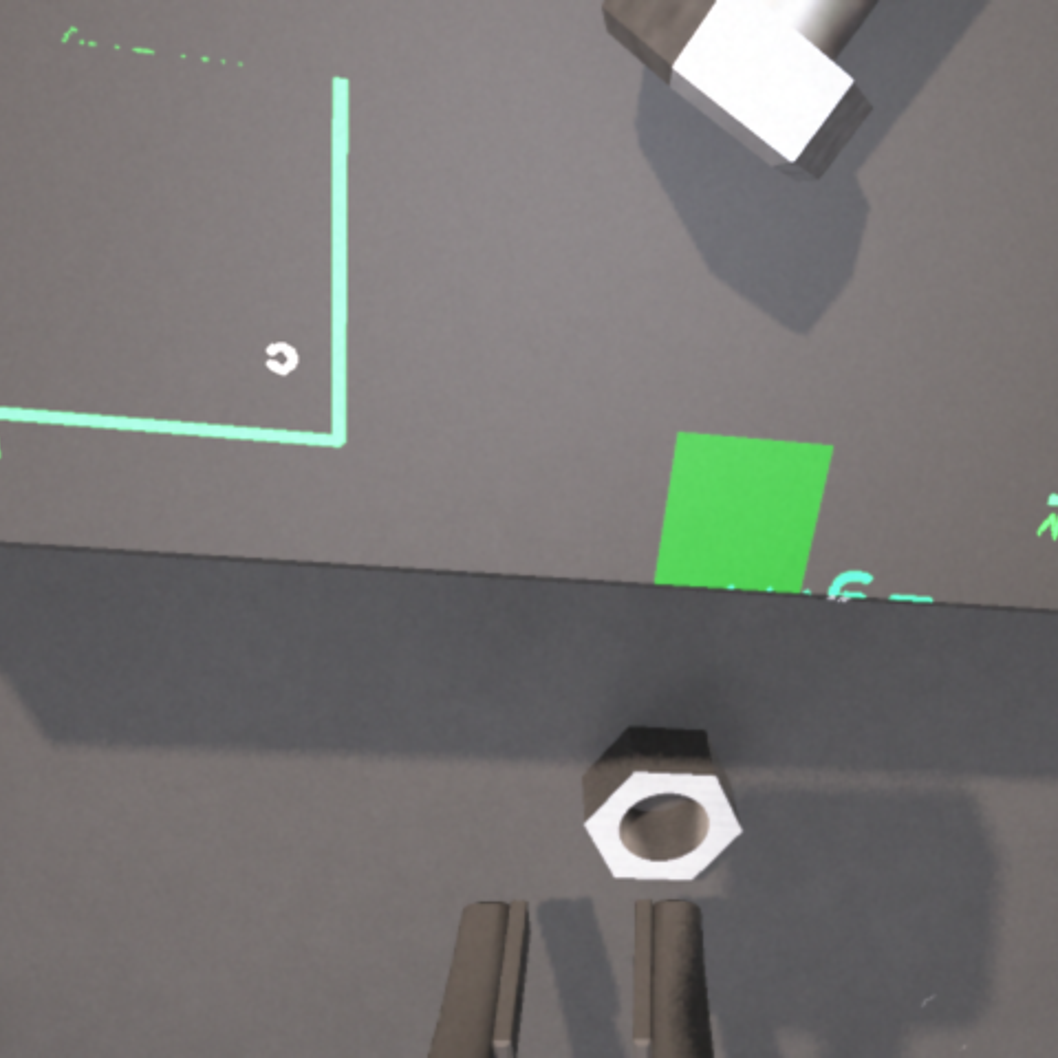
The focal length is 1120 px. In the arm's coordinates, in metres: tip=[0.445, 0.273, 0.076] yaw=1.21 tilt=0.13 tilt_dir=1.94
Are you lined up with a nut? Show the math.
Nut: at (668, 829)
Going straight down, the gripper lands at: (575, 773)
Error right in the picture ~ 0.013 m
Error up in the picture ~ -0.008 m
Picture right, in the arm's axes = (cos(yaw), sin(yaw)) = (cos(1.21), sin(1.21)) = (0.353, 0.936)
Picture up, in the arm's axes = (-sin(yaw), cos(yaw)) = (-0.936, 0.353)
Move = error right * picture right + error up * picture up = 0.013 * (0.353, 0.936) + (-0.008) * (-0.936, 0.353) = (0.012, 0.009) m
Target = tip + move = (0.445, 0.273) + (0.012, 0.009) = (0.457, 0.282) m
Length of the move = sqrt(0.012**2 + 0.009**2) = 0.015 m
Lined up (within 0.02 m)? 0.015 < 0.02, so yes
